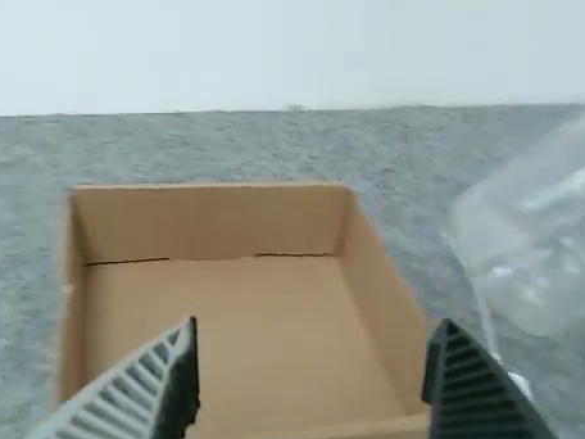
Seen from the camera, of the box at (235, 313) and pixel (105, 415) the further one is the box at (235, 313).
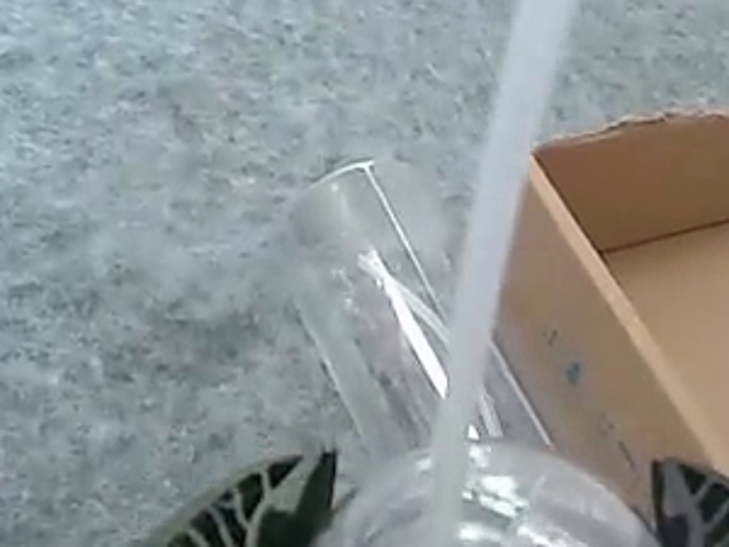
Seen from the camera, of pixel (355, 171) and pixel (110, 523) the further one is pixel (355, 171).
